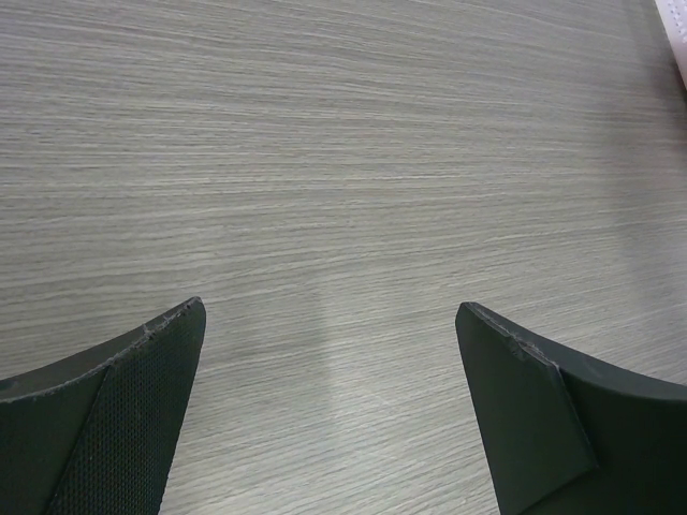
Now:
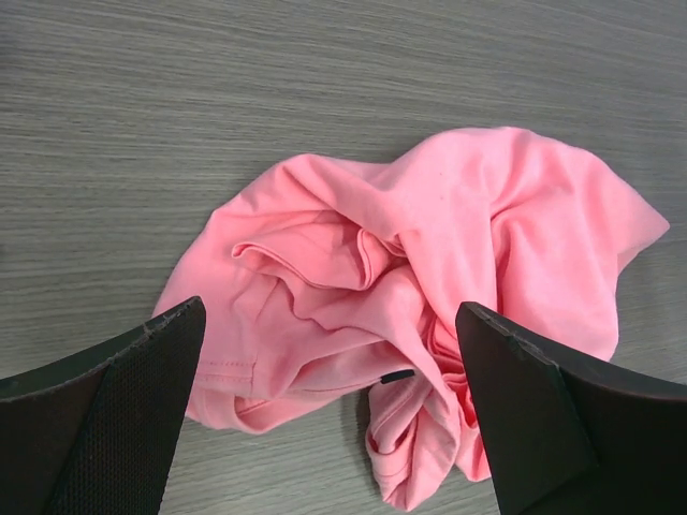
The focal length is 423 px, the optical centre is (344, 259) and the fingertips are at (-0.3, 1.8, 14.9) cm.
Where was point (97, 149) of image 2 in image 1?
[57, 159]
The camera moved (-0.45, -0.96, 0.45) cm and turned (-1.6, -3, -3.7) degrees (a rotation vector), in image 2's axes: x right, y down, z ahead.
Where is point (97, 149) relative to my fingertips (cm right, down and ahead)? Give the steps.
Match in image 1: (57, 159)
Lens distortion: small
Corrected for the turn = (57, 159) rotated by (1.6, 3, 3.7) degrees = (93, 133)
Disparity in y = 133 - 149 = -16 px
Pixels from centre = 133 - 259 = -126 px
Depth = (focal length · move down - pixels from centre · move ahead) / disparity = (423 · (-0.96) - (-126) · 0.45) / (-16) = (-406.08 - (-56.7)) / (-16) = -349.38 / (-16) = 21.8 cm
Right of the camera ≈ -12.9 cm
Down from the camera ≈ -5.8 cm
Offset = (right, down, depth) - fingertips = (-12.9, -5.8, 21.8) - (-0.3, 1.8, 14.9) = (-12.6, -7.6, 6.9) cm
If I closed now, would that point be between the fingertips? no
